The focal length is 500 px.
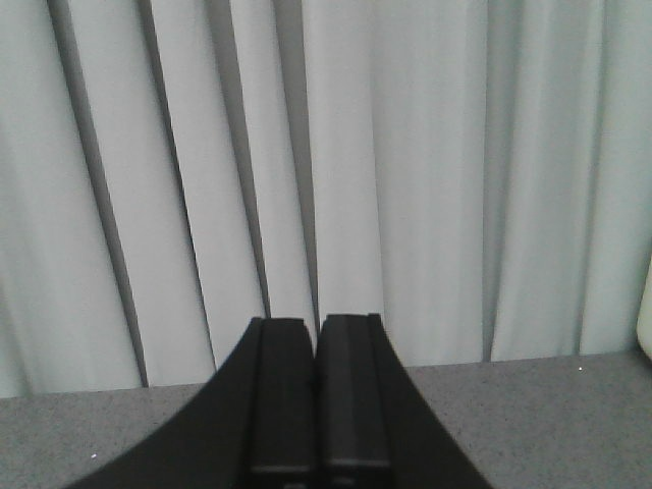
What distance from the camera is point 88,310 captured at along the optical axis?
66.6cm

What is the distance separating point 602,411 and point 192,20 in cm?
65.6

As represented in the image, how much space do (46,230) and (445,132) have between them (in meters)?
0.504

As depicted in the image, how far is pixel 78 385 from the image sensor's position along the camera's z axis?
70.2 centimetres

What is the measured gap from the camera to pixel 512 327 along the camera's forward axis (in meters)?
0.686

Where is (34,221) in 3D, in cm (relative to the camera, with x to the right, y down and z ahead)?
(-34.5, -0.4, 62.8)

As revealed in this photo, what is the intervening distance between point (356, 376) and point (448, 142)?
0.549 m

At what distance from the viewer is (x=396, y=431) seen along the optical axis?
2.96 inches

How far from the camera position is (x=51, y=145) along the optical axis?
0.592 m

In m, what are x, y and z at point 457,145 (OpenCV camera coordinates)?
(0.171, -0.094, 0.596)

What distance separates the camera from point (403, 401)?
83mm

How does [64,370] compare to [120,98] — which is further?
[64,370]

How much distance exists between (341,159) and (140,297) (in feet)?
1.040

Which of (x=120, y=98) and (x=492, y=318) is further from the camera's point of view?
(x=492, y=318)

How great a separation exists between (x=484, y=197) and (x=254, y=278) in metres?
0.316

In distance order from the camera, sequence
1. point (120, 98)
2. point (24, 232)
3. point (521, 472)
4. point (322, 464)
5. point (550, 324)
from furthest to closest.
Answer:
point (550, 324)
point (24, 232)
point (120, 98)
point (521, 472)
point (322, 464)

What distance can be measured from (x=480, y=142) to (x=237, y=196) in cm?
30.0

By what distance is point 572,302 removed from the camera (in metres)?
0.694

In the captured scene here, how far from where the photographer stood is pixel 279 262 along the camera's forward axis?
2.108 ft

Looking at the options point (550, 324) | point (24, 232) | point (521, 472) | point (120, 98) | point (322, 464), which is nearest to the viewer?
point (322, 464)

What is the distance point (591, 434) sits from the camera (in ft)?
1.874

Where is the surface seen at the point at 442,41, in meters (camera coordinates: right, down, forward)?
(0.146, -0.207, 0.570)

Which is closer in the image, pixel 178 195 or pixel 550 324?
pixel 178 195
